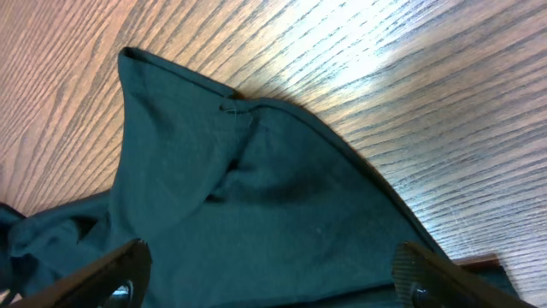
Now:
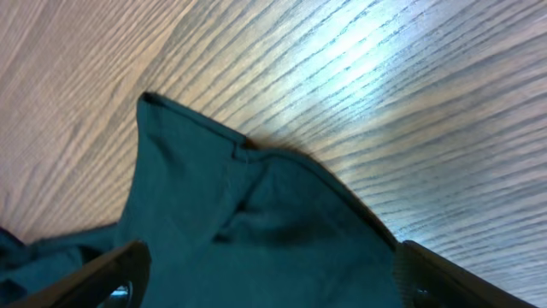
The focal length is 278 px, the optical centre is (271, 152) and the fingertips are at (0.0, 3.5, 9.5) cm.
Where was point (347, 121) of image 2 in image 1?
[343, 66]
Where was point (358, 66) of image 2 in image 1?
[353, 1]
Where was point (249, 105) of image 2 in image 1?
[238, 55]
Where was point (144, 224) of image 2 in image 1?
[137, 190]
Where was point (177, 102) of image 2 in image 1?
[161, 56]
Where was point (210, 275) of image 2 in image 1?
[206, 236]
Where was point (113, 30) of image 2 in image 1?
out of view
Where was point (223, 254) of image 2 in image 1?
[217, 214]
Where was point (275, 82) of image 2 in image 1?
[264, 27]
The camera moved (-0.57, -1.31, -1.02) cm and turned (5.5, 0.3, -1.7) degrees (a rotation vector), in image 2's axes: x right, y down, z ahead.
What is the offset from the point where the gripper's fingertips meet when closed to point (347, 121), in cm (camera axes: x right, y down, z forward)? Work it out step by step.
In image 1: (343, 66)
Lens distortion: small
Corrected for the turn = (343, 66) rotated by (-5.5, -0.3, 1.7) degrees = (342, 97)
Disparity in y = 97 − 121 = -24 px
Pixels from centre = 97 − 152 = -55 px
Depth = (focal length × move down − pixels from centre × move ahead) ÷ disparity = (278 × (-1.31) − (-55) × (-1.02)) ÷ (-24) = (-364.18 − 56.1) ÷ (-24) = -420.28 ÷ (-24) = 17.5 cm
Right of the camera = (x − centre x) × depth ÷ focal length = (347 − 271) × 17.5 ÷ 278 = 4.8 cm
Down from the camera = (y − centre y) × depth ÷ focal length = (121 − 152) × 17.5 ÷ 278 = -2.0 cm
Offset = (right, down, depth) − fingertips = (4.8, -2.0, 17.5) − (0.0, 3.5, 9.5) = (4.8, -5.5, 8.0) cm
Between the fingers? no
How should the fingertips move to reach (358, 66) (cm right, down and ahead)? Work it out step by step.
In image 1: (353, 1)
Lens distortion: small
Corrected for the turn = (353, 1) rotated by (-5.5, -0.3, 1.7) degrees = (352, 36)
Disparity in y = 36 − 66 = -30 px
Pixels from centre = 36 − 152 = -116 px
Depth = (focal length × move down − pixels from centre × move ahead) ÷ disparity = (278 × (-1.31) − (-116) × (-1.02)) ÷ (-30) = (-364.18 − 118.32) ÷ (-30) = -482.5 ÷ (-30) = 16.1 cm
Right of the camera = (x − centre x) × depth ÷ focal length = (358 − 271) × 16.1 ÷ 278 = 5.0 cm
Down from the camera = (y − centre y) × depth ÷ focal length = (66 − 152) × 16.1 ÷ 278 = -5.0 cm
Offset = (right, down, depth) − fingertips = (5.0, -5.0, 16.1) − (0.0, 3.5, 9.5) = (5.0, -8.5, 6.6) cm
Between the fingers? no
